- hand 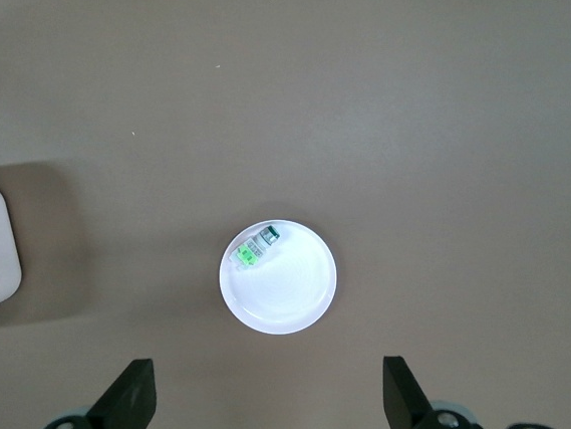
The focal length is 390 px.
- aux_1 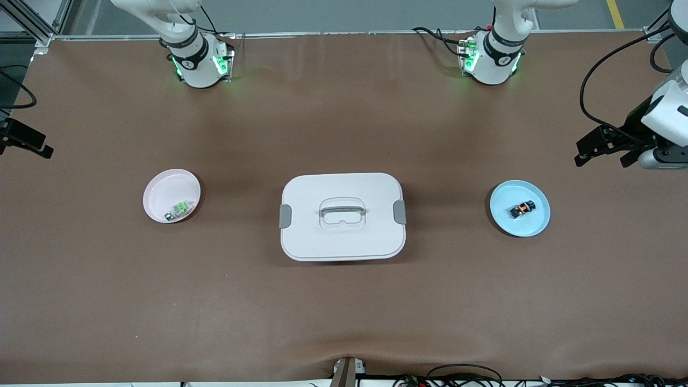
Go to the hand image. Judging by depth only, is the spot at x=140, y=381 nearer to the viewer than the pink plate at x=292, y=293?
yes
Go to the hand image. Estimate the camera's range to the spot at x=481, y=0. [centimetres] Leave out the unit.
57.5
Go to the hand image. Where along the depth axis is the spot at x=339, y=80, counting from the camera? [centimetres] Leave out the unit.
59.4
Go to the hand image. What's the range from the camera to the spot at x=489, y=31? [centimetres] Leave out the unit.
57.9
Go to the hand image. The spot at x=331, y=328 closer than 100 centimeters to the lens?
yes
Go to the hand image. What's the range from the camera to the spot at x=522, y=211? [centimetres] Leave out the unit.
60.4
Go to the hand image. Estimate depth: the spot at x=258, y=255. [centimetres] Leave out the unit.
59.6
